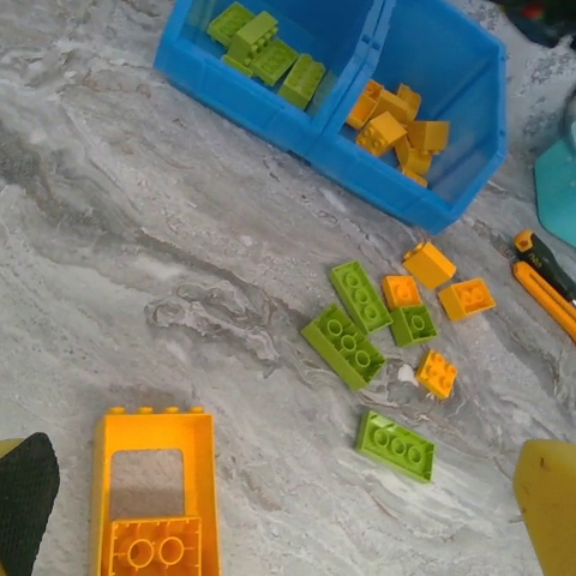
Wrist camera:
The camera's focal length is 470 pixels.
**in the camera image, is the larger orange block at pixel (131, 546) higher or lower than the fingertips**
In the camera image, the larger orange block at pixel (131, 546) appears lower than the fingertips.

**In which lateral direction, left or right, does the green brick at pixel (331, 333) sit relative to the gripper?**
The answer is right.

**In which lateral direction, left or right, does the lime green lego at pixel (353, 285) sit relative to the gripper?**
The answer is right.

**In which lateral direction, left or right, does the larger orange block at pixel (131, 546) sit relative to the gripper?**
The answer is left.

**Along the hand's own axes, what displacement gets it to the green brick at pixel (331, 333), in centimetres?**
The hand-frame displacement from the fingertips to the green brick at pixel (331, 333) is 4.0 cm to the right, 11.5 cm down and 24.3 cm forward.

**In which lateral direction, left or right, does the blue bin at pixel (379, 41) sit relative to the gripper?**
The answer is right.

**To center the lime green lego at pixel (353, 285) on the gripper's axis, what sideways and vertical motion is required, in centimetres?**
Shift 6.4 cm to the right and 10.3 cm down.

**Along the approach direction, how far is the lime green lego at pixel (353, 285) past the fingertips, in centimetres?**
Roughly 30.6 cm ahead of the tips.

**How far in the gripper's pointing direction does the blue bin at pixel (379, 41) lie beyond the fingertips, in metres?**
The blue bin at pixel (379, 41): 0.390 m.

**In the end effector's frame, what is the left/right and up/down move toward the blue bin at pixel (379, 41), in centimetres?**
To line the gripper up with the blue bin at pixel (379, 41) in its own frame, it should move 8.5 cm to the right and 9.1 cm up.

